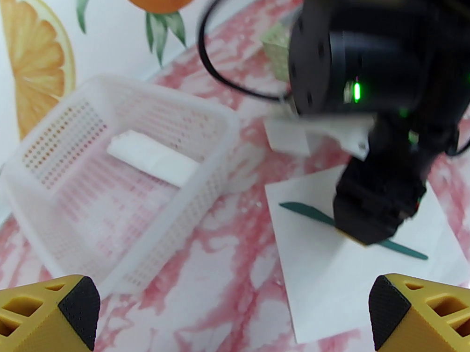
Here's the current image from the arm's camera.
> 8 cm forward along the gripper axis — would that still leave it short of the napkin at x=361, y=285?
Yes.
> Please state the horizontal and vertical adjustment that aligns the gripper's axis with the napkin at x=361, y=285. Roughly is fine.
14 cm right, 17 cm down.
